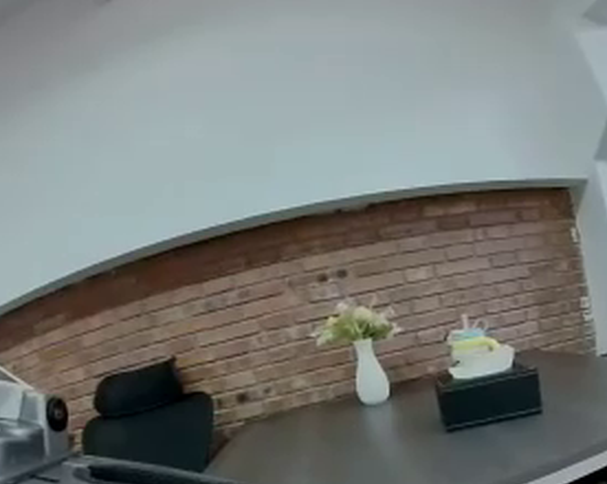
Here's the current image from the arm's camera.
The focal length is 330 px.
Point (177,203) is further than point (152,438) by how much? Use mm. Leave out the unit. 247
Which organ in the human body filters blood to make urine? The kidney
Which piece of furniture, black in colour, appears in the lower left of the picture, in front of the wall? A chair
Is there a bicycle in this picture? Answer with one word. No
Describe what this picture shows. A tilted view of a room with a brick wall below a plain pale surface, a dark chair, and a grey table holding a white vase of flowers and a black box with items on top.
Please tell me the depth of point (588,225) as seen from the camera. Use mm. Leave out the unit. 1152
